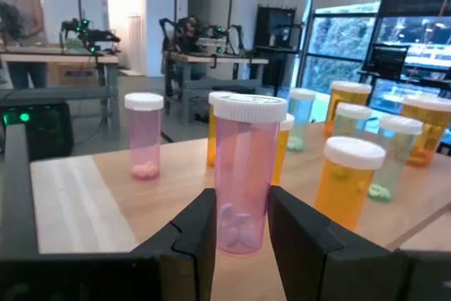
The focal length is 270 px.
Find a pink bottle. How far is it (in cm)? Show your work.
Position in the image: (143, 104)
Opposite edges: (129, 136), (159, 136)
Span in pixels = 159 - 129 = 30 px
Physical span ≈ 2.3 cm
Distance = focal length * physical span / span in pixels = 270 * 2.3 / 30 = 20.7 cm
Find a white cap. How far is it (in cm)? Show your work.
Position in the image: (352, 153)
Opposite edges: (325, 145), (382, 160)
Span in pixels = sqrt((382 - 325)^2 + (160 - 145)^2) = 59 px
Physical span ≈ 2.7 cm
Distance = focal length * physical span / span in pixels = 270 * 2.7 / 59 = 12.4 cm
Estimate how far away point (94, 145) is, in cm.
257.3
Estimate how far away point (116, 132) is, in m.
2.91
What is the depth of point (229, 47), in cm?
349.3
